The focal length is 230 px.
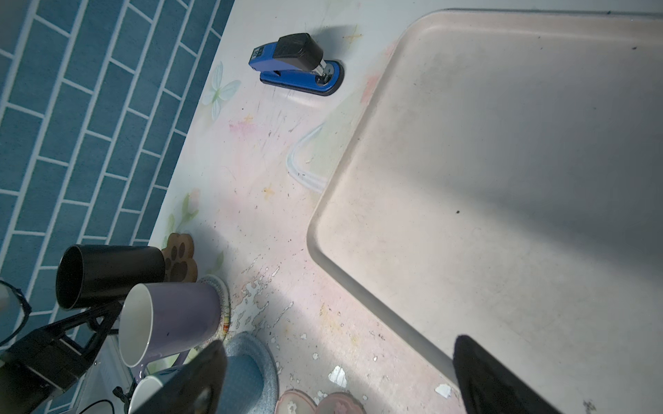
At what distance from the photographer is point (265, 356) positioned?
28.5 centimetres

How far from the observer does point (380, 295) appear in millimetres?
228

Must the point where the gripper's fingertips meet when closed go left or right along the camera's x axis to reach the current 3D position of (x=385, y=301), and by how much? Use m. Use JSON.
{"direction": "right", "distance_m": 0.047}

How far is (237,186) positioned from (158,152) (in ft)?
0.92

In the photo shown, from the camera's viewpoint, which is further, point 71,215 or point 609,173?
point 71,215

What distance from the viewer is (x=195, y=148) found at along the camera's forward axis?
456 mm

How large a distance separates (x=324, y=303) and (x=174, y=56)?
0.55 metres

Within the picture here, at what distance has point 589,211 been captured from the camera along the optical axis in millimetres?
162

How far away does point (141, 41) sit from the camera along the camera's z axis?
428 millimetres

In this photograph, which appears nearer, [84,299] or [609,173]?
[609,173]

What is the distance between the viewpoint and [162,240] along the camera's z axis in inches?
18.41

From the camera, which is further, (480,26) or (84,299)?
(84,299)

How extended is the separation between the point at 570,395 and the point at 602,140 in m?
0.17

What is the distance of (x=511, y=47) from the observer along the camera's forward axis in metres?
0.20

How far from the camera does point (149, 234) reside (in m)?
0.55

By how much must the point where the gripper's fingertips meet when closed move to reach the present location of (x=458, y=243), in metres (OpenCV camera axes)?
(0.104, -0.029, 0.106)

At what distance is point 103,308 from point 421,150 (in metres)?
0.42

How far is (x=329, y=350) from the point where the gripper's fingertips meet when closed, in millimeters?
176

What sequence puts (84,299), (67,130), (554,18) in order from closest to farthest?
(554,18) < (84,299) < (67,130)

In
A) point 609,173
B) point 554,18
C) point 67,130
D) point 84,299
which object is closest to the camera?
point 609,173

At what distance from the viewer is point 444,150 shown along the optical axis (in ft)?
0.71

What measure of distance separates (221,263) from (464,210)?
1.120 feet

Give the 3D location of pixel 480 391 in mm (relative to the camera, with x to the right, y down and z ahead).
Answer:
(47, 53, 76)

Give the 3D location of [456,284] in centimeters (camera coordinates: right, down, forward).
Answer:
(10.0, 5.3, 19.6)

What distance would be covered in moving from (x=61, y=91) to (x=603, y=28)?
67.6 cm

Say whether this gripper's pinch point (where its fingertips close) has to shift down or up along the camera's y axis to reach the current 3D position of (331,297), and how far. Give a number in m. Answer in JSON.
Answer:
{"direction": "down", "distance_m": 0.033}

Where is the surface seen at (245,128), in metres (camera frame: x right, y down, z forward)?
(-0.151, -0.136, 0.385)
